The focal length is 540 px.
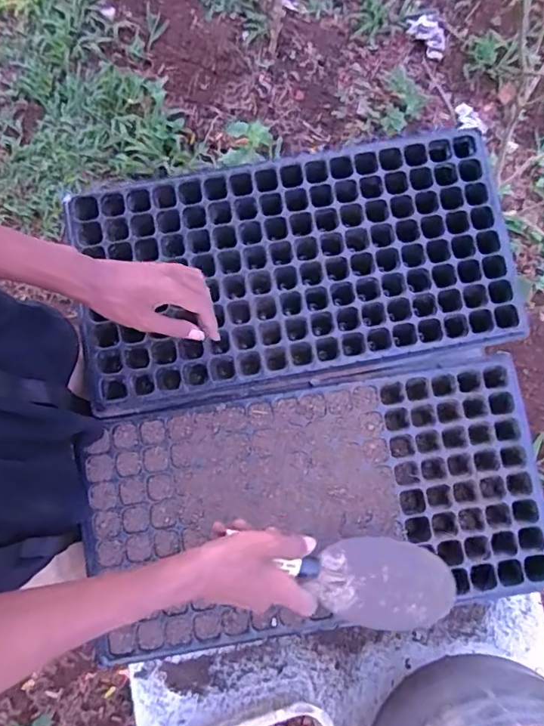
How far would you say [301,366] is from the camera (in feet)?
2.12

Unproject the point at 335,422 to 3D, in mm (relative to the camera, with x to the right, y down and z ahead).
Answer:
(75, 70, 638)

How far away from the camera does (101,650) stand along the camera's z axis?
0.59m

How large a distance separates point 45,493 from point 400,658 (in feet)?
1.48

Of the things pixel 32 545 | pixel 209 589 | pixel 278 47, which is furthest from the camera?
pixel 278 47

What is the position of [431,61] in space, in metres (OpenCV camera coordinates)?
(0.488, -0.921, 1.667)

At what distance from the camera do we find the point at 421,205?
690mm

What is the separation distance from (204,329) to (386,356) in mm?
222

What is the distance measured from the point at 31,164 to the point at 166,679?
137.3cm

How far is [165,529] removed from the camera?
2.004 ft

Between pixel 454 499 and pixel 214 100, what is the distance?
4.263 ft

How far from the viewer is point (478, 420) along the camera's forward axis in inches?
25.67

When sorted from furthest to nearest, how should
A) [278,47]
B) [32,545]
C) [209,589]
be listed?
1. [278,47]
2. [32,545]
3. [209,589]

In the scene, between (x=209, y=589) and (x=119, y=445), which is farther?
(x=119, y=445)

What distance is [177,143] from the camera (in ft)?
4.83

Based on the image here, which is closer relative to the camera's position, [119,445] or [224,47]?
[119,445]

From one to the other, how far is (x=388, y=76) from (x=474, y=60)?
10.43 inches

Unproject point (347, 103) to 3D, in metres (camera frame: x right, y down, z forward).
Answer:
(0.210, -0.717, 1.502)

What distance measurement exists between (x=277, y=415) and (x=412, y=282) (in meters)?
0.24

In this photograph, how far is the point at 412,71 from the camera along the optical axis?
167.8cm

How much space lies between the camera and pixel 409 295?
65.9 cm

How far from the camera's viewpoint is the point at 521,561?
0.62 metres

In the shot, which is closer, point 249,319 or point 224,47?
point 249,319
